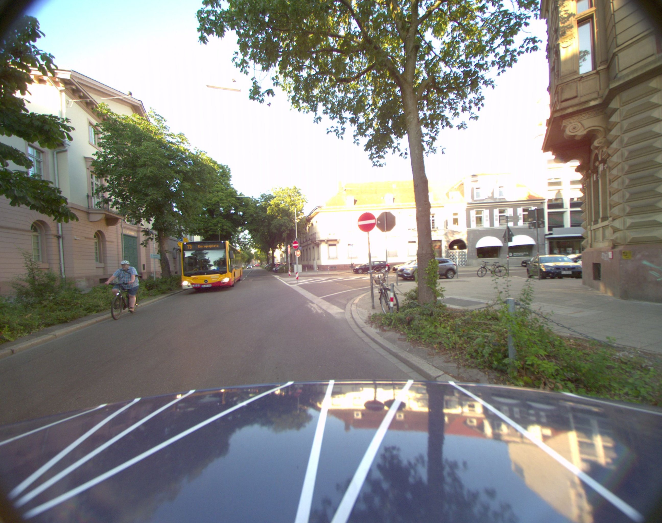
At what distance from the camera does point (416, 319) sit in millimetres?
4288

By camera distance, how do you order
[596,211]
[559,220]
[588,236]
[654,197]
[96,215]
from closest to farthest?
[654,197]
[596,211]
[588,236]
[96,215]
[559,220]

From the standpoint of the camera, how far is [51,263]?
1385cm

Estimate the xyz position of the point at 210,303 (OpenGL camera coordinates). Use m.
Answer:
(-5.23, -1.69, -9.99)

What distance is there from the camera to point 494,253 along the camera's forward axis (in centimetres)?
3249

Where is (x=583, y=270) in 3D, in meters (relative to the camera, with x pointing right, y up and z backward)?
(8.99, -0.23, -8.31)

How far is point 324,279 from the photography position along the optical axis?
2063 cm

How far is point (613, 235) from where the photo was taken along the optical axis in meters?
5.93

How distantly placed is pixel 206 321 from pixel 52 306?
522 centimetres

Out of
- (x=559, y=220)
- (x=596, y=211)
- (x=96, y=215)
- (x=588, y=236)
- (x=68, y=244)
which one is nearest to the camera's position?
(x=596, y=211)

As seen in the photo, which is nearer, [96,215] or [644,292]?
[644,292]

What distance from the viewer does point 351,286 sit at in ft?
47.5

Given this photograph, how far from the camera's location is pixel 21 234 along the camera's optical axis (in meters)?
12.1

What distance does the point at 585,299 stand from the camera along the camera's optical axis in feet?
21.0

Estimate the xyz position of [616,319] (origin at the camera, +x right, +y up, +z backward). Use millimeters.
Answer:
(5727, -1122, -4686)

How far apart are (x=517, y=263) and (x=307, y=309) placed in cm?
3368

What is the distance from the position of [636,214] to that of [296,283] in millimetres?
15189

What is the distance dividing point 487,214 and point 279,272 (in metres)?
29.7

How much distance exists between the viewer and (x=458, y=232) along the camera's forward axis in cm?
3086

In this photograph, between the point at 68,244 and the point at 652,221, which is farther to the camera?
the point at 68,244

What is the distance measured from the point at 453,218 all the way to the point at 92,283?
41.6 m

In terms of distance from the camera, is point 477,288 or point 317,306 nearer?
point 317,306

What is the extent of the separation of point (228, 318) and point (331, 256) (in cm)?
2567
